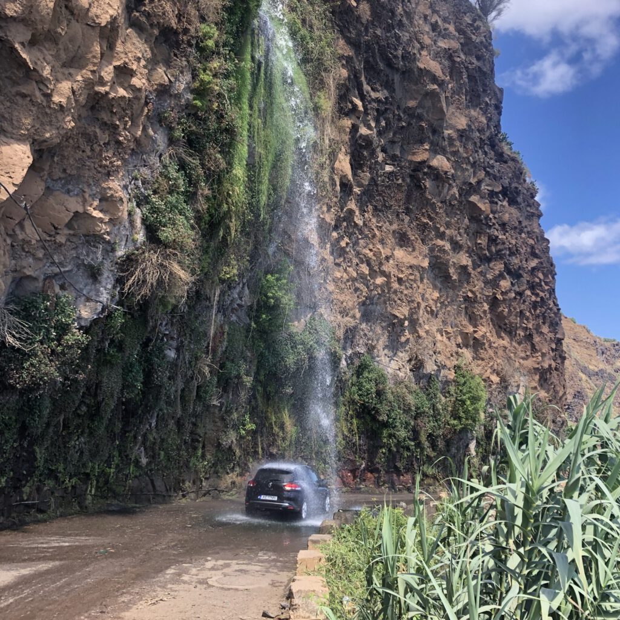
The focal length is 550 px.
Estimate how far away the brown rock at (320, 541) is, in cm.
775.0
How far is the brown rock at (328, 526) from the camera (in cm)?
869.5
